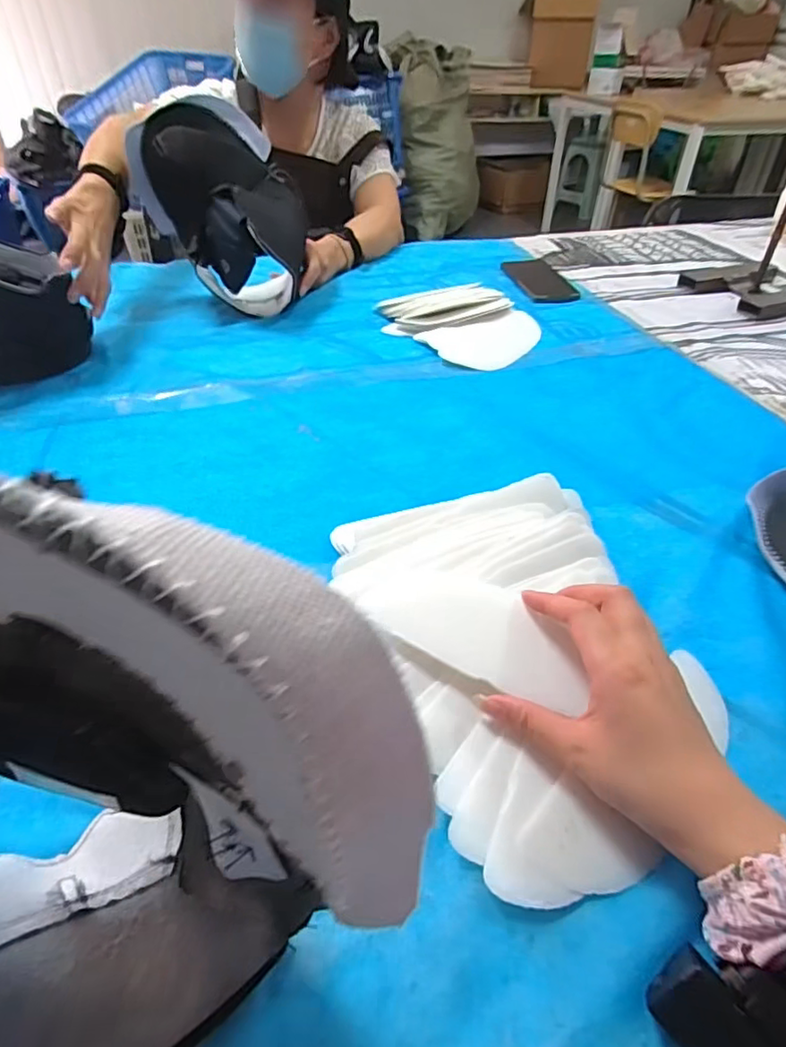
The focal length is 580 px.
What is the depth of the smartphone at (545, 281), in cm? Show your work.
Edge pixels: (501, 263), (580, 297)
True span across the view ≈ 13.5 cm
Span in the image = sqrt((580 - 501)^2 + (297 - 263)^2) = 86 px
Depth = focal length * true span / span in the image = 580 * 13.5 / 86 = 91.0 cm
